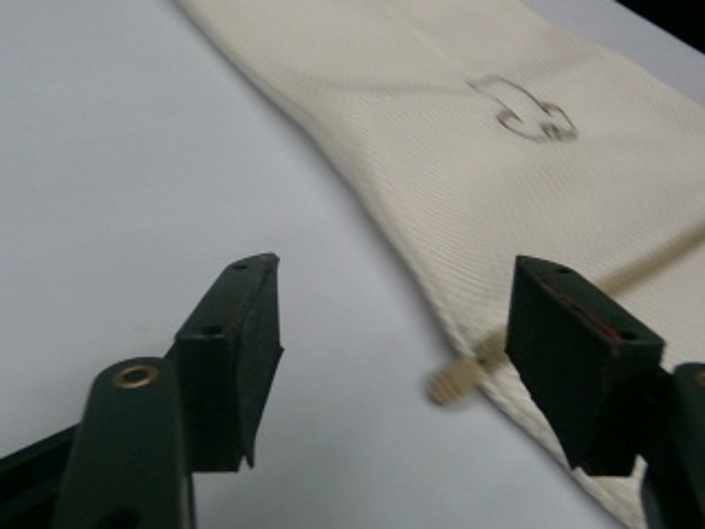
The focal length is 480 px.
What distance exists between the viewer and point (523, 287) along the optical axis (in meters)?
0.10

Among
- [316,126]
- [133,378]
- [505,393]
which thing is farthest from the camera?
[316,126]

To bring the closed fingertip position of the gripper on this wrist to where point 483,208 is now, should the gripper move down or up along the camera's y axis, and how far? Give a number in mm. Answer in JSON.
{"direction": "up", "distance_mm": 35}

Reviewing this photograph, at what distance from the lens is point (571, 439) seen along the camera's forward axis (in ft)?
0.27

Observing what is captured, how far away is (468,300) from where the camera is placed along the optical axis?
19.3 cm

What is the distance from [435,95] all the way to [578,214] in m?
0.10

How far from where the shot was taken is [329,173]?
0.23 m

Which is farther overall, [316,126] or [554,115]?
[554,115]

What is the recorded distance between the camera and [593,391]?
0.243 ft

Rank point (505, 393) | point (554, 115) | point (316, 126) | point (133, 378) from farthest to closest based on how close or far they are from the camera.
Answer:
point (554, 115) → point (316, 126) → point (505, 393) → point (133, 378)

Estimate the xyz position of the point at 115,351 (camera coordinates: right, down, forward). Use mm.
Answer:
(-74, 27, 149)

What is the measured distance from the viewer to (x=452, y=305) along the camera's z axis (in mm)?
190

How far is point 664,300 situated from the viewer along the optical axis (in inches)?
9.11

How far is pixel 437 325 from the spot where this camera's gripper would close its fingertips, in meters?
0.08

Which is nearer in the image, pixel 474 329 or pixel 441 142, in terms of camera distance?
pixel 474 329

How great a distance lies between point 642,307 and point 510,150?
0.11m

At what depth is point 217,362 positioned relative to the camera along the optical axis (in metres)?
0.07

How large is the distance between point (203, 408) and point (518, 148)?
25.0 cm

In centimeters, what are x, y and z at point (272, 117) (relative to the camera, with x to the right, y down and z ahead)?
(-4.0, -7.4, 24.0)

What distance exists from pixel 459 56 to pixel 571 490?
27.4cm

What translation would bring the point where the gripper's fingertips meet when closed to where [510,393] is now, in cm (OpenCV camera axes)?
(4.7, 3.8, 5.6)

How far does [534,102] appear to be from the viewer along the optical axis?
1.034ft

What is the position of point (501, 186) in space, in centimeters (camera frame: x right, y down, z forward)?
(7.7, -4.1, 24.9)

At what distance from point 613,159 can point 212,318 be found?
0.30 m

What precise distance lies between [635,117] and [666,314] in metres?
0.18

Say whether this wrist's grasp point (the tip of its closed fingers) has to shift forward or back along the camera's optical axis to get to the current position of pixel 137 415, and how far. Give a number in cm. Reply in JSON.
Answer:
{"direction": "back", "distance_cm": 5.4}

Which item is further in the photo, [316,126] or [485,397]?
[316,126]
